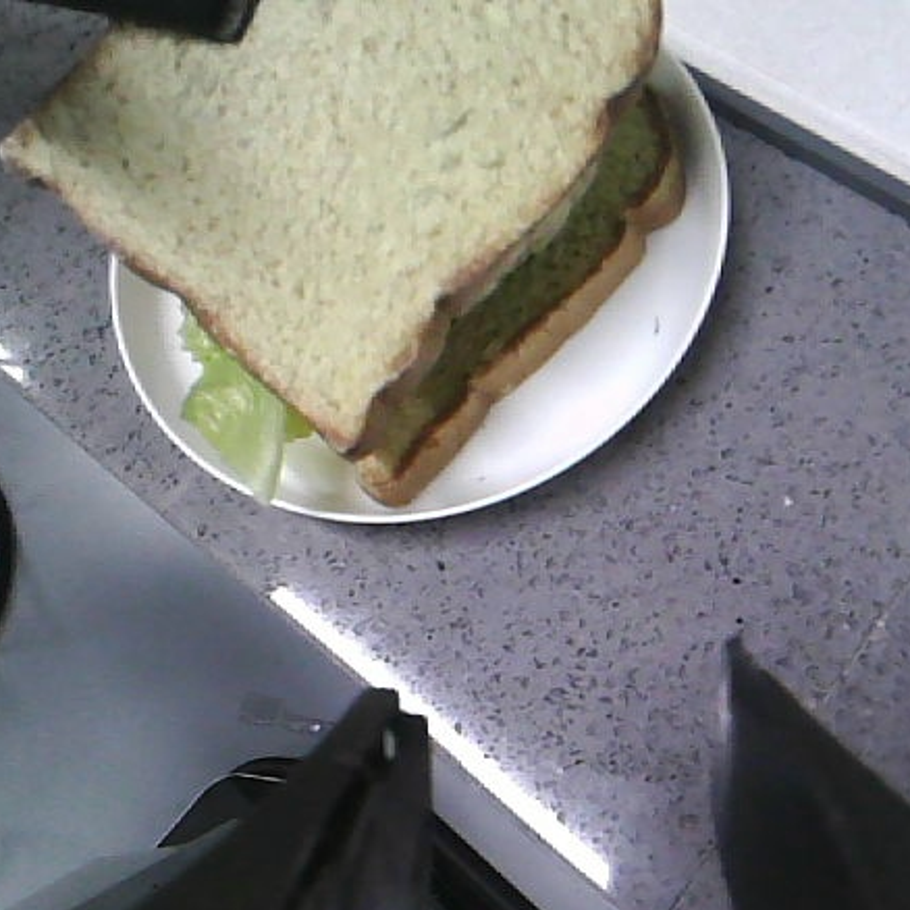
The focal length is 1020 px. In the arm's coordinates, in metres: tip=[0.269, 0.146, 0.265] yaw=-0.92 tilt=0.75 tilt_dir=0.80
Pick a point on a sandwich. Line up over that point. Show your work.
Sandwich: pixel (389, 196)
Going straight down, the gripper lands at: (652, 829)
Gap right in the picture ≈ -0.050 m
Gap up in the picture ≈ 0.137 m
Picture right, in the arm's axes = (cos(yaw), sin(yaw)) = (cos(-0.92), sin(-0.92)) = (0.606, -0.796)
Picture up, in the arm's axes = (-sin(yaw), cos(yaw)) = (0.796, 0.606)
Move = gap right × picture right + gap up × picture up = -0.050 × (0.606, -0.796) + 0.137 × (0.796, 0.606) = (0.079, 0.123) m
Target = tip + move = (0.269, 0.146) + (0.079, 0.123) = (0.348, 0.269) m
Distance to move = √(0.079² + 0.123²) = 0.146 m
Lined up before moving (within 0.02 m)? 0.146 ≥ 0.02, so no
